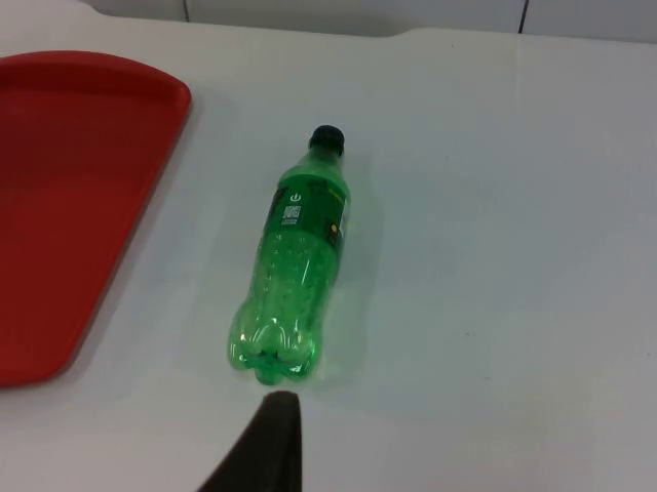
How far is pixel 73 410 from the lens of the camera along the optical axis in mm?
427

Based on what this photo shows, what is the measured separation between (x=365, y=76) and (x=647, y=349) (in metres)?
0.396

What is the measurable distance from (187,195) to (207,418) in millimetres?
223

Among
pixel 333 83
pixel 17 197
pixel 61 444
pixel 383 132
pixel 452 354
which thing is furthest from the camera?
pixel 333 83

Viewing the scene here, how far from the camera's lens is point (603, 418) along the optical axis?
16.39 inches

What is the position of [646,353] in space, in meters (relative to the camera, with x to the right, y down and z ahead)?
(0.226, 0.064, 0.448)

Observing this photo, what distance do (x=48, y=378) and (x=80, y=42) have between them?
45.4cm

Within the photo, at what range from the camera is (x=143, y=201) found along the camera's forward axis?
1.776ft

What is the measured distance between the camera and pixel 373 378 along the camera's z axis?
1.437 ft

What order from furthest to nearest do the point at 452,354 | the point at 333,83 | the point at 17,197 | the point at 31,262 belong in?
the point at 333,83, the point at 17,197, the point at 31,262, the point at 452,354

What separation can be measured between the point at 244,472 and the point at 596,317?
439 millimetres

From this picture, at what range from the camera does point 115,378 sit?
1.451ft

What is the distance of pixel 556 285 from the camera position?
0.489 meters

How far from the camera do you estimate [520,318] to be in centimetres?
47.0

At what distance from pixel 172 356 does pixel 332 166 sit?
0.647ft

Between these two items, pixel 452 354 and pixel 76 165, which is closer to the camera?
pixel 452 354

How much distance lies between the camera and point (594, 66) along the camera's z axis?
0.683m

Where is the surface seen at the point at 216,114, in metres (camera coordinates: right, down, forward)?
(-0.113, -0.153, 0.638)

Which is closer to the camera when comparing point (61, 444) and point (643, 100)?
point (61, 444)

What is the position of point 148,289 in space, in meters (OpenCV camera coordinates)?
(-0.140, 0.020, 0.493)

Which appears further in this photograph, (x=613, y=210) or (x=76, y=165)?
(x=76, y=165)

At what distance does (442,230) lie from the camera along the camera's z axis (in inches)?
20.85

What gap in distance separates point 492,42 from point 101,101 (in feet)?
1.427
